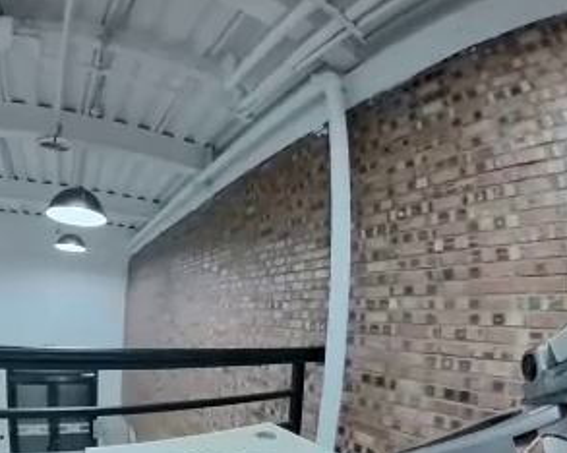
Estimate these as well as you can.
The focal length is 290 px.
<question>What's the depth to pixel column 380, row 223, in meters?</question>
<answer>1.546 meters, roughly.</answer>
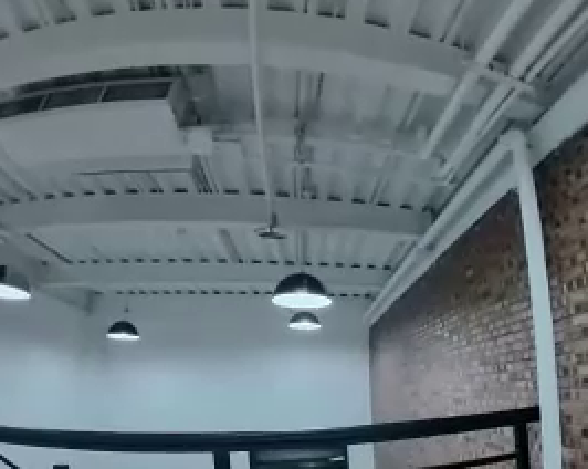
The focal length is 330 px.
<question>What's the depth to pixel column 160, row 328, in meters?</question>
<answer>6.542 meters, roughly.</answer>
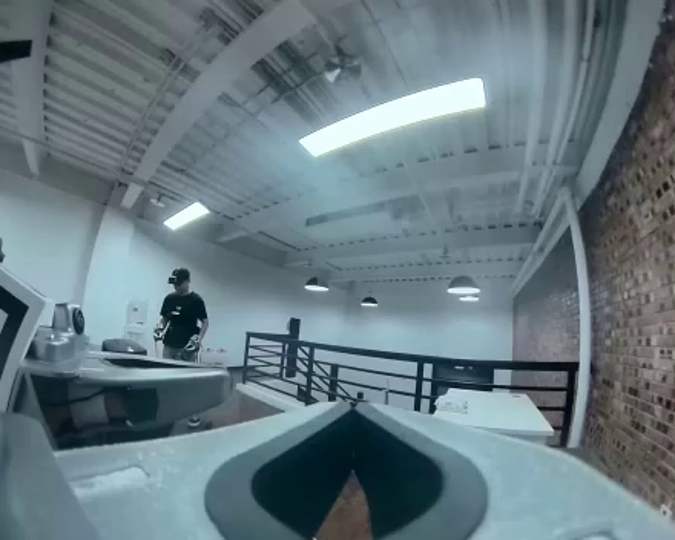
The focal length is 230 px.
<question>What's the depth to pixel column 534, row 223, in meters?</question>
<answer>3.052 meters, roughly.</answer>
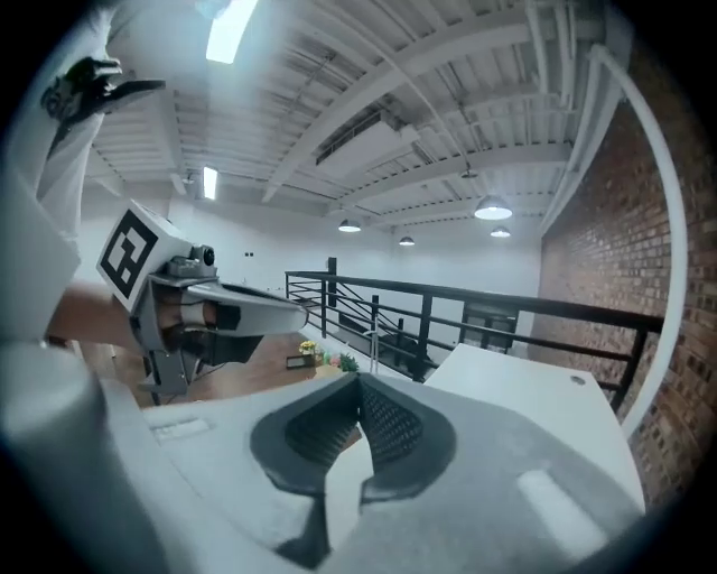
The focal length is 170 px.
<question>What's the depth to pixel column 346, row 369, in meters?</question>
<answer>1.518 meters, roughly.</answer>
